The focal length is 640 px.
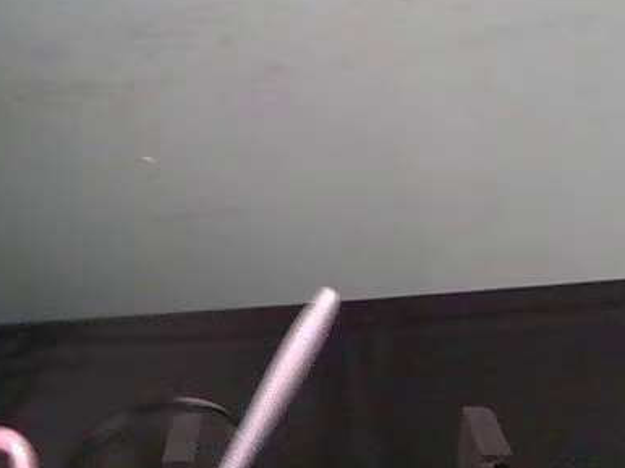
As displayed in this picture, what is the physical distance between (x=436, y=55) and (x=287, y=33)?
179 millimetres

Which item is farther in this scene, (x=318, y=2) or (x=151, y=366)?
(x=318, y=2)

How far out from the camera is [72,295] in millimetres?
962

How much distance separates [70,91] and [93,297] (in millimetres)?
323

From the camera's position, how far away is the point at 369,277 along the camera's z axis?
911 millimetres

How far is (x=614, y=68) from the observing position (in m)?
0.745

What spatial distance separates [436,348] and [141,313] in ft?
1.970

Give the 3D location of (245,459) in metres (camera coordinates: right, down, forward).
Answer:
(-0.029, 0.097, 0.280)

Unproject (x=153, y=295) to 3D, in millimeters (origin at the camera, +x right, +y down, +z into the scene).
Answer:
(-239, 91, 952)

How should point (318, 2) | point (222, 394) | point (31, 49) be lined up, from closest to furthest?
1. point (222, 394)
2. point (318, 2)
3. point (31, 49)

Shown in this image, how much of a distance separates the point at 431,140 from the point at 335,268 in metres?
0.228

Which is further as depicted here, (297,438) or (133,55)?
(133,55)

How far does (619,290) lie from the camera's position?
509 mm

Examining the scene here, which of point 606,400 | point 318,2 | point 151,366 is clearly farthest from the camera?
point 318,2

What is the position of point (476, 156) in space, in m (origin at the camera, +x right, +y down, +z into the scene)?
(0.207, -0.099, 0.810)

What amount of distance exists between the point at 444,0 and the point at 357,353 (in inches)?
17.28

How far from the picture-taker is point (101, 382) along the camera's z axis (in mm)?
505

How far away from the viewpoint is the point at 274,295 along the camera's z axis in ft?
3.075

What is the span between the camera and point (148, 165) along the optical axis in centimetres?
84.6

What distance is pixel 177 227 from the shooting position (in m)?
0.891

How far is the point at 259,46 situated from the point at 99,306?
47.7 cm

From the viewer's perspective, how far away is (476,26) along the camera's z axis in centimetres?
73.0
